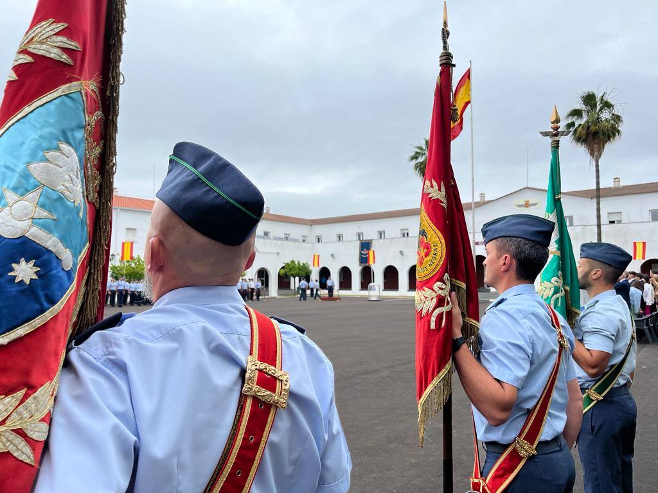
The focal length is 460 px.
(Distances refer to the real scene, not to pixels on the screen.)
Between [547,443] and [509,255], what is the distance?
3.06ft

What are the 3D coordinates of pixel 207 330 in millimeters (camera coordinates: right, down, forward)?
(-311, 214, 1180)

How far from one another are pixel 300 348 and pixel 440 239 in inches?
56.9

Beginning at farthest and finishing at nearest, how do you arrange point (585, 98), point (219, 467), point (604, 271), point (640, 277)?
1. point (585, 98)
2. point (640, 277)
3. point (604, 271)
4. point (219, 467)

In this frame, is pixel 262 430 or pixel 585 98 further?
pixel 585 98

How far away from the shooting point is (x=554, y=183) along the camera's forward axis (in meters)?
4.23

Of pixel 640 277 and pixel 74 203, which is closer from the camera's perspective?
pixel 74 203

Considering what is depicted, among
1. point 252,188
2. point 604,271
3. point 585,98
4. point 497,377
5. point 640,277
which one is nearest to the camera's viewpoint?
point 252,188

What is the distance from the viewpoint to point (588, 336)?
330cm

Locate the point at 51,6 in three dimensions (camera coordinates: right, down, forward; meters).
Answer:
(-0.62, -0.54, 1.04)

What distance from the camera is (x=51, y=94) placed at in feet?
3.35

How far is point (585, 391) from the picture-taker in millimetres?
3324

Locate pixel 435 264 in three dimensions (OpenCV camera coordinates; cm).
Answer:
(60, 10, 259)

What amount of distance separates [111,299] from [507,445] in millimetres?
29601

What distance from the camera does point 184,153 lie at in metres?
1.35

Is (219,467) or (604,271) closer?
(219,467)

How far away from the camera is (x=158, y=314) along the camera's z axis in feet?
3.90

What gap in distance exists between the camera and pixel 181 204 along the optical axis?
1232 mm

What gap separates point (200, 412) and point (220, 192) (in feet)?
1.84

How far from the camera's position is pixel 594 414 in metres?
3.29

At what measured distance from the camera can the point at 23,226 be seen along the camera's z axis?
93 centimetres

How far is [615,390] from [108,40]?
372cm

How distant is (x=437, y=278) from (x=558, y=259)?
2000mm
